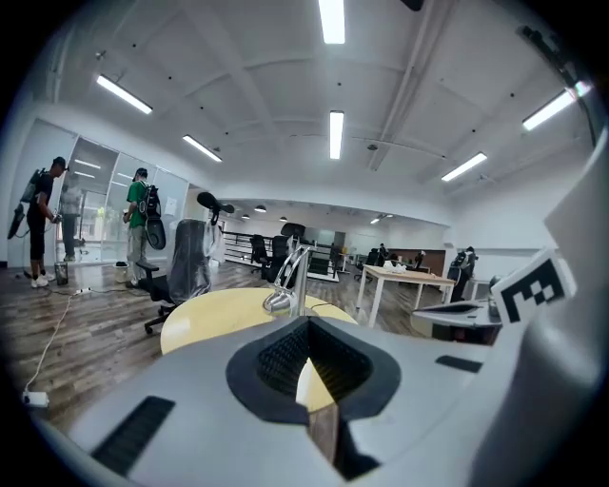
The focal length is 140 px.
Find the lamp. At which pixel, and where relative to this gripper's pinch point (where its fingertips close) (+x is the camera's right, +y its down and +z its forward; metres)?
[278, 303], offset (-0.074, 0.086, 0.212)

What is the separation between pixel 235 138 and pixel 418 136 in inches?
185.30

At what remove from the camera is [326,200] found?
12.698ft

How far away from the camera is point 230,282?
8.810 feet

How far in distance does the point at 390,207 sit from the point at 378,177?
0.961 m

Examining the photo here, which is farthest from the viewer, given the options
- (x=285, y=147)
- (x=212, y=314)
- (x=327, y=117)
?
(x=285, y=147)

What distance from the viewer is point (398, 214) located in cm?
352.3

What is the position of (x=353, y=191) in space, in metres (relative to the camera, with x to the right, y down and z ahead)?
(1.312, -1.499, 3.754)

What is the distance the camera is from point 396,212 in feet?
11.590

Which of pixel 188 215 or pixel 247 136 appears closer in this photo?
pixel 247 136

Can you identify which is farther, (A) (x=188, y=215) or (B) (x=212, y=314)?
(A) (x=188, y=215)

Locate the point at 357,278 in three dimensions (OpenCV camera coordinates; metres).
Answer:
(1.792, 1.166, 4.828)

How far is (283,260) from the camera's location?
6.177 feet

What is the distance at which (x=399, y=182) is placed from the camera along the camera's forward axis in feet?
11.630

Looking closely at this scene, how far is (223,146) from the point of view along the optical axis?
12.024 ft

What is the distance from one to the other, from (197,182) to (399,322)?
20.506 ft

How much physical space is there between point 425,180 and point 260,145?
499.8 cm

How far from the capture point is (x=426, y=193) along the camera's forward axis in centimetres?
338.7
